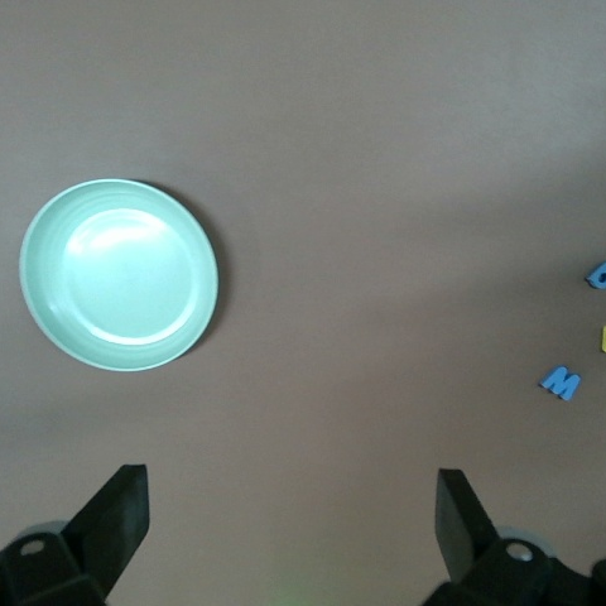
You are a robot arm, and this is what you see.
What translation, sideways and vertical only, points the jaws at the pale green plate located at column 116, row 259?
left: 210 mm, up: 83 mm
